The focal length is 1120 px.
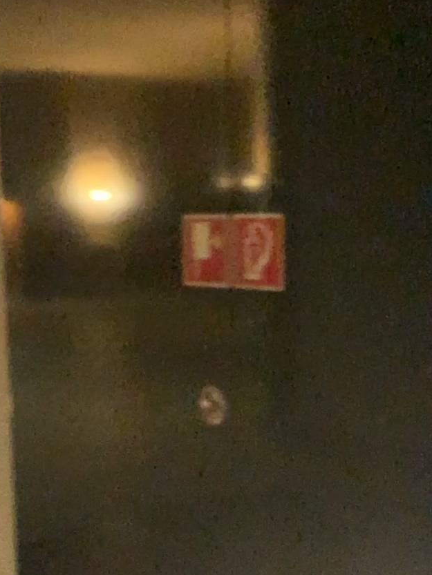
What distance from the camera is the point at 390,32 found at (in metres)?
1.95

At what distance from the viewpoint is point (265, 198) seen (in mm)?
2266

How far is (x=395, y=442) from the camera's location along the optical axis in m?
2.01

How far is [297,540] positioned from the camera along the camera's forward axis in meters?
2.22

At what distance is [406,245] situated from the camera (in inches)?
77.2

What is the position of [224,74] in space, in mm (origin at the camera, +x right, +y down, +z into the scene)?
(16, -428, 2279)

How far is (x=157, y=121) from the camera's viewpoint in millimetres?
2482

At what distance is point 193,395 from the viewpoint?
2.45m

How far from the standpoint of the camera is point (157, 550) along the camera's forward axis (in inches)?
103

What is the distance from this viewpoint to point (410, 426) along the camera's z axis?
1.98 meters

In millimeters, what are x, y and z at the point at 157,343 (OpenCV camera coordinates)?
(-136, 130, 2565)

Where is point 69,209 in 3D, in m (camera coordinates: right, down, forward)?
(-0.38, -0.20, 2.87)
